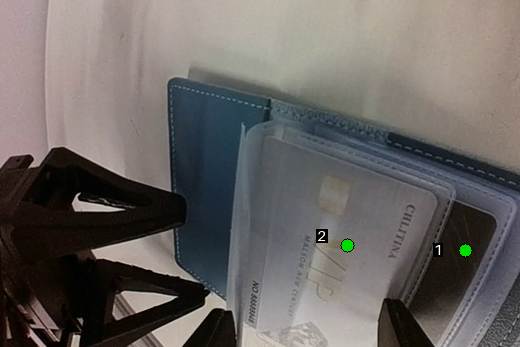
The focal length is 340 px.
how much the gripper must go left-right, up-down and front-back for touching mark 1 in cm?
right: 4.6; up: 2.8; forward: 0.1
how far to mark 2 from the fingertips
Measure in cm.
2.9
